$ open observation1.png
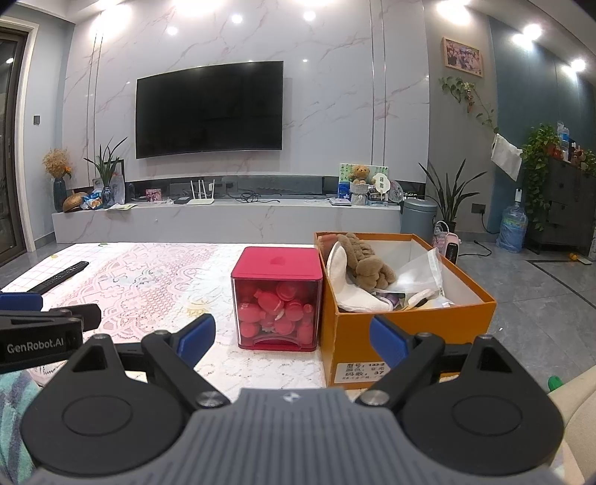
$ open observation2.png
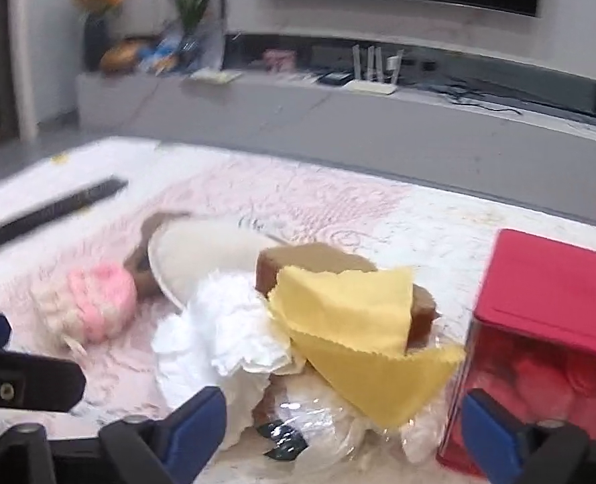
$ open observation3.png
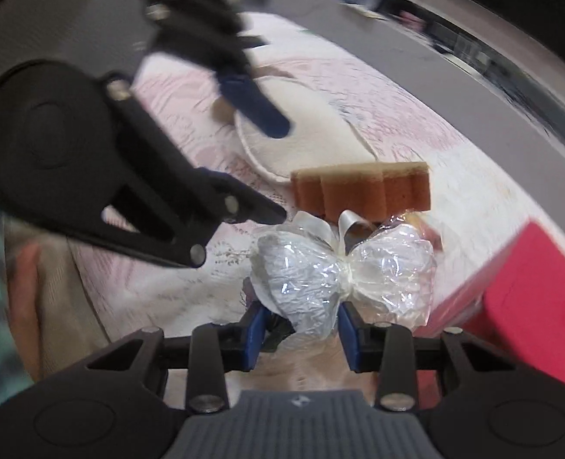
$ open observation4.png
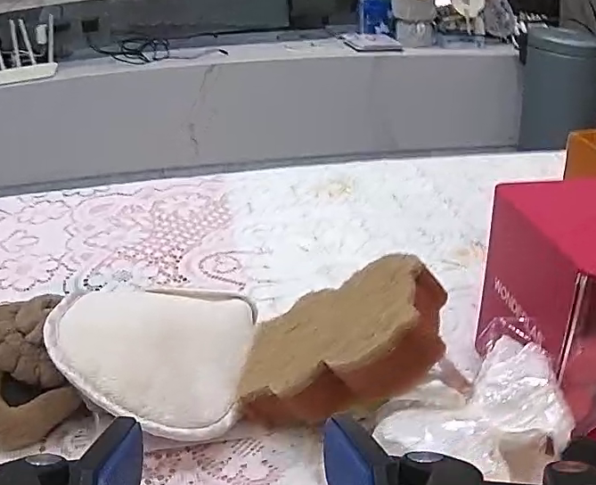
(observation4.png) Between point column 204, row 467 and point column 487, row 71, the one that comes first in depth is point column 204, row 467.
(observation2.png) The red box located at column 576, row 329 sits 0.2 metres from the camera.
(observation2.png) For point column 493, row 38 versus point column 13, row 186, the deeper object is point column 493, row 38.
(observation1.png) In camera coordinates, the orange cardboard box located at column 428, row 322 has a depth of 0.3 metres.
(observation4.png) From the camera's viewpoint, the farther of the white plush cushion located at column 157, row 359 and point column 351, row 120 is point column 351, row 120.
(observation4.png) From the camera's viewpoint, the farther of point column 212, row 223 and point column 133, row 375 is point column 212, row 223.
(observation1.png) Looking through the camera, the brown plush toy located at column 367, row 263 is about 0.4 metres away.
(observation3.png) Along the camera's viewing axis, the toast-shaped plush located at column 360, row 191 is 0.2 metres out.
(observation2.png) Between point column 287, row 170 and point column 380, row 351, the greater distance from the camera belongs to point column 287, row 170.
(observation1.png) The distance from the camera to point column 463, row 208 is 2.1 metres.
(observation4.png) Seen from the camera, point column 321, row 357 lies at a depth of 0.3 metres.
